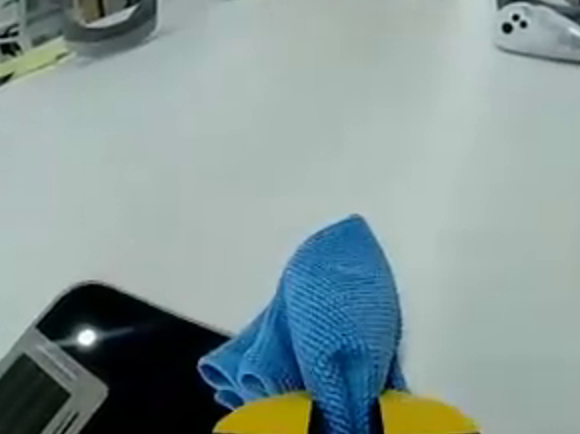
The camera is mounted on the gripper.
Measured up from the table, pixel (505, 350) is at 0.000 metres.
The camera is 0.136 metres above the table.
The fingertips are 0.020 metres off the table.
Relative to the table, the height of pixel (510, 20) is 0.036 metres.
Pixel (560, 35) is 0.031 metres above the table.
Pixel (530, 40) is 0.020 metres above the table.
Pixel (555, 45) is 0.019 metres above the table.
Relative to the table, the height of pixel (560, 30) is 0.036 metres.
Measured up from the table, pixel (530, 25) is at 0.036 metres.
